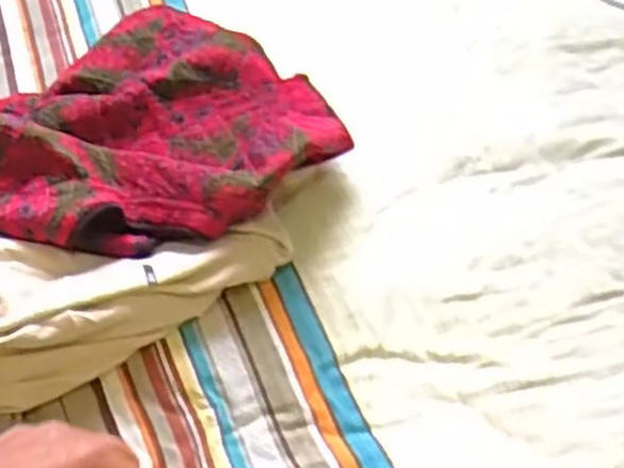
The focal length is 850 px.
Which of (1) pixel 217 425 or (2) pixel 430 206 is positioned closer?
(1) pixel 217 425

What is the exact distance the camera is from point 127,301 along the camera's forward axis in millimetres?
973

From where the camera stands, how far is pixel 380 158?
1.215 meters

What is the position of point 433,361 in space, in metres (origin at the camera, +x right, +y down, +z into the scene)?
(0.143, 0.157, 1.070)

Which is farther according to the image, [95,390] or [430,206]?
[430,206]

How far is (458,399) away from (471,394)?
0.64 inches

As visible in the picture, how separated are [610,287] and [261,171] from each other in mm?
464

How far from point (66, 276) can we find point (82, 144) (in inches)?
7.01

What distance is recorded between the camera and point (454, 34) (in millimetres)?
1337

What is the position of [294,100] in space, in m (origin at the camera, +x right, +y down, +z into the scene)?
(-0.028, -0.171, 1.143)

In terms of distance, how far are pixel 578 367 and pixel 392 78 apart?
0.475m

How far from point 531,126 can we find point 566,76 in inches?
3.97

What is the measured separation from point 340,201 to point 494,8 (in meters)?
0.418

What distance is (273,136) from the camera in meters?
1.092

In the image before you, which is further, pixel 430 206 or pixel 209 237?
pixel 430 206

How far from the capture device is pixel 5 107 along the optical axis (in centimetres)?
113.6

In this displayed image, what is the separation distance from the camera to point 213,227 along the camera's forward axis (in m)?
1.046

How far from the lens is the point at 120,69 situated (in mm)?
1154

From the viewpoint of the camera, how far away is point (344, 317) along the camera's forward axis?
42.20 inches

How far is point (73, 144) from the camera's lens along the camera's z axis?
105.1cm

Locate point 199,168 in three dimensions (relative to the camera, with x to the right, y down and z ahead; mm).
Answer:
(-142, -81, 1064)
